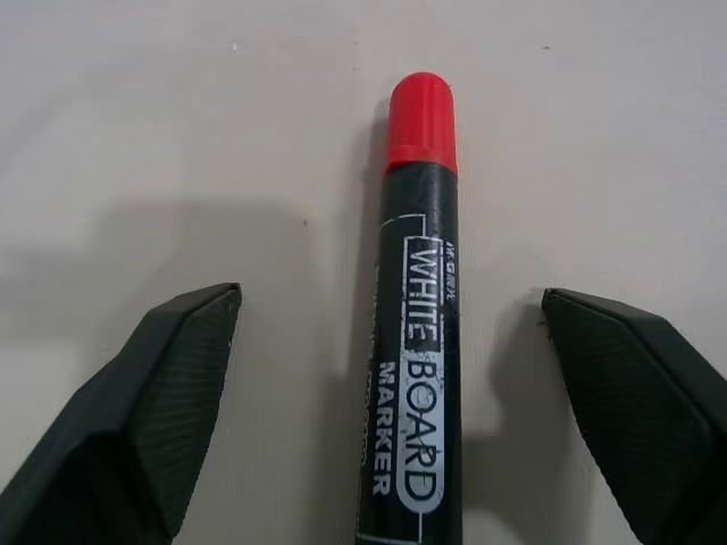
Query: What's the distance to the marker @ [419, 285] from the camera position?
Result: The camera is 0.086 m from the marker @ [419, 285].
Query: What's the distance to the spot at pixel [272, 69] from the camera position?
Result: The camera is 0.133 m from the spot at pixel [272, 69].
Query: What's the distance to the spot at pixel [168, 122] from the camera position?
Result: The camera is 0.126 m from the spot at pixel [168, 122].
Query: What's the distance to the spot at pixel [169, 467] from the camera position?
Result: The camera is 0.066 m from the spot at pixel [169, 467].
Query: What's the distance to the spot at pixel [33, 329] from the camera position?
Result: The camera is 0.103 m from the spot at pixel [33, 329].
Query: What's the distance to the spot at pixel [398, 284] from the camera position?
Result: The camera is 0.087 m from the spot at pixel [398, 284].
